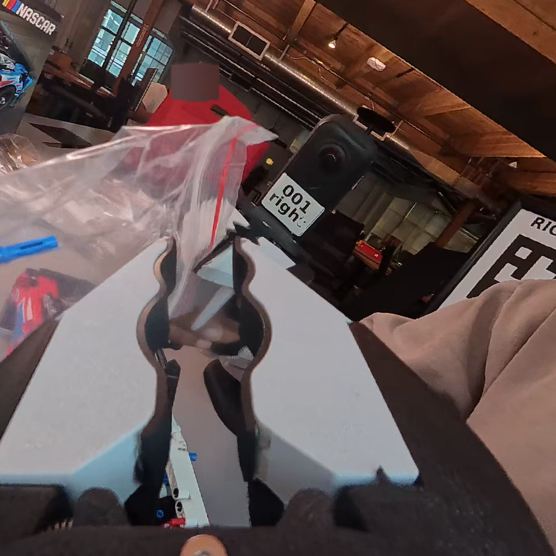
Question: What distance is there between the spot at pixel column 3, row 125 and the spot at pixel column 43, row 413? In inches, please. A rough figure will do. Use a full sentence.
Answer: The vector from the spot at pixel column 3, row 125 to the spot at pixel column 43, row 413 has a length of 28 inches.

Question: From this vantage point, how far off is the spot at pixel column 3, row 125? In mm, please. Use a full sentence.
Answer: The spot at pixel column 3, row 125 sits 588 millimetres from the camera.

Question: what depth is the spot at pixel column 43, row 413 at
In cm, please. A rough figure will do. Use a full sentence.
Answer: The distance between the lens and the spot at pixel column 43, row 413 is 7 centimetres.

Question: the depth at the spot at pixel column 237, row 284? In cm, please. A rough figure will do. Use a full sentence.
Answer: The spot at pixel column 237, row 284 has a depth from the camera of 13 centimetres.

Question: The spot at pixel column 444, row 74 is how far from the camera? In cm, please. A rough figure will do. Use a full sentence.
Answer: From the lens, the spot at pixel column 444, row 74 is about 401 centimetres away.

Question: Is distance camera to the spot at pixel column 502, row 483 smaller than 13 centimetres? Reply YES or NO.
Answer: YES

